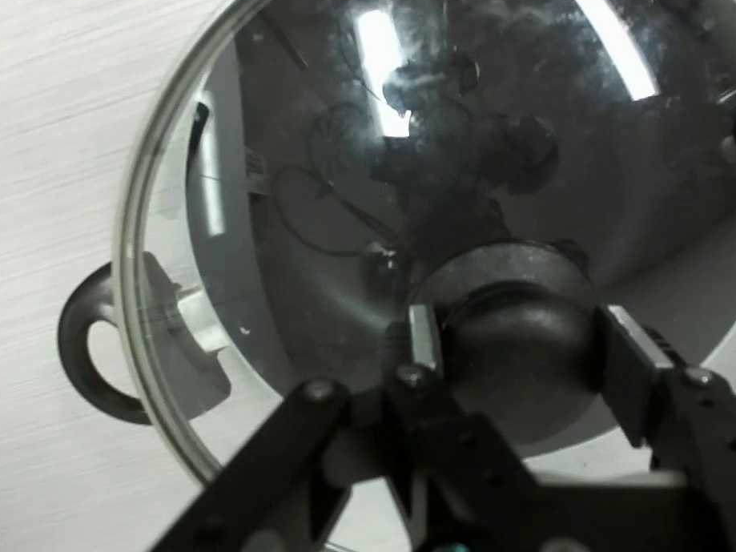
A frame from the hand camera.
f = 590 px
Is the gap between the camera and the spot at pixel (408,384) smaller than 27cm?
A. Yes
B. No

A. Yes

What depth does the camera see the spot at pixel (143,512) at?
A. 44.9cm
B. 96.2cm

A. 44.9cm

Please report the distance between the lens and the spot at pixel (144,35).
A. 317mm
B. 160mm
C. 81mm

A. 317mm

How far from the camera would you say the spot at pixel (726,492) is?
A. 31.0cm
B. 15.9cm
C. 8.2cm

C. 8.2cm

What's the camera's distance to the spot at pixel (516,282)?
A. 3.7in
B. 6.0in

B. 6.0in

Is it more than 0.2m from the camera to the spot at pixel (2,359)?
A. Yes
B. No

A. Yes

